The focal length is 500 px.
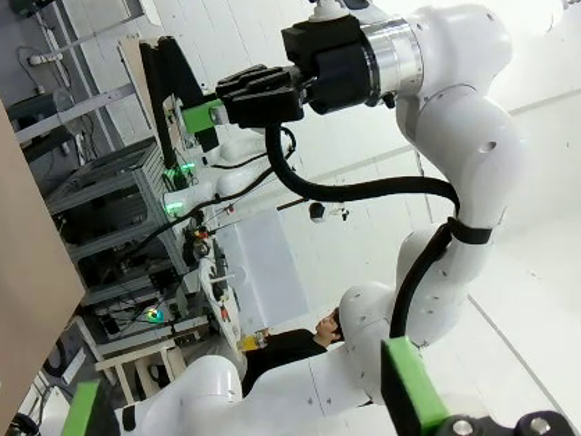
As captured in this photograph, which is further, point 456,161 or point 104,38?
point 104,38

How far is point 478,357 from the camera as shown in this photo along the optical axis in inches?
140.58

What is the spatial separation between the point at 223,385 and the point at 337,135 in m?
3.736

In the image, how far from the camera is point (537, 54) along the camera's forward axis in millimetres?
4157

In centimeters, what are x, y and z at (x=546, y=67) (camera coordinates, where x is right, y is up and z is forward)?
(244.0, 140.4, 420.6)

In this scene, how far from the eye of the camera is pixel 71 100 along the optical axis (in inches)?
136.45

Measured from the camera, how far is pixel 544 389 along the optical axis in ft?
9.810

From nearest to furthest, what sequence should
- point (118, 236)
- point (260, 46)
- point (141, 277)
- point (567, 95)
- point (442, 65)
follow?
1. point (442, 65)
2. point (118, 236)
3. point (141, 277)
4. point (260, 46)
5. point (567, 95)

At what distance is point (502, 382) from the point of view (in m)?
3.230

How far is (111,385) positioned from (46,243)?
220.0cm

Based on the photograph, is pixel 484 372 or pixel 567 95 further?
pixel 567 95

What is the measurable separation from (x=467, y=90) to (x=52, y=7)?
3.724 meters

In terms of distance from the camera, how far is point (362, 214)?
453.6cm

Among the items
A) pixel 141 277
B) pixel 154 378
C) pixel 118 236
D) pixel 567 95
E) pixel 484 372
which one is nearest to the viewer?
pixel 118 236

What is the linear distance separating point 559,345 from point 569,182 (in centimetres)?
207.8

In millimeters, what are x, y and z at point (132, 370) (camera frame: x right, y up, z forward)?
(-981, -964, 2976)

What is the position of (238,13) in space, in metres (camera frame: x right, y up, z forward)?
(-0.393, 1.660, 3.849)

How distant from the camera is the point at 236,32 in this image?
3910mm

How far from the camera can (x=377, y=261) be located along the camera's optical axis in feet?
15.532

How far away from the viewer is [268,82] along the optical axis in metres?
0.437

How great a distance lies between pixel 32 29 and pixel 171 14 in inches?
45.44

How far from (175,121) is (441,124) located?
26.2 cm

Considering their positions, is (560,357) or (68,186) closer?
(68,186)
